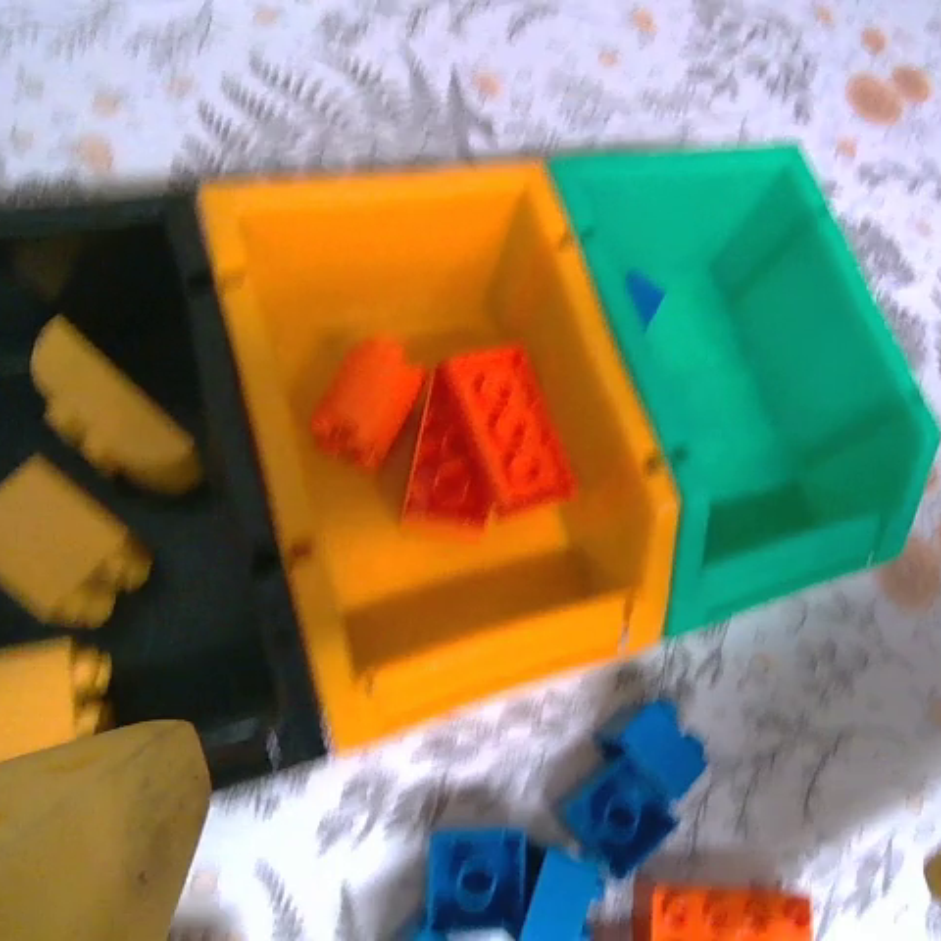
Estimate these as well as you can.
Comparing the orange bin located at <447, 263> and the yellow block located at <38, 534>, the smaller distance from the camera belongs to the yellow block.
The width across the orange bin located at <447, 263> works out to 12 cm.
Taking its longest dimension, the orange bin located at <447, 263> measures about 18 cm.
